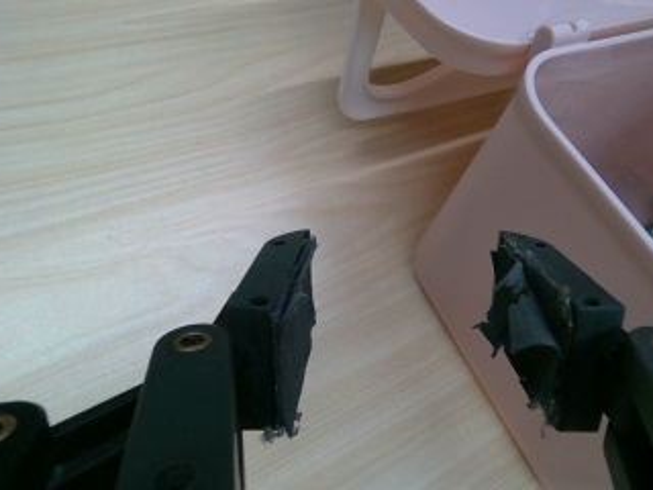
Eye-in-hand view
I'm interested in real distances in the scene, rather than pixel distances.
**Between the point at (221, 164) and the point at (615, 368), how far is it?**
Approximately 223mm

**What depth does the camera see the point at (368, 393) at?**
Approximately 206mm

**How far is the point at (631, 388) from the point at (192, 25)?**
Approximately 322mm

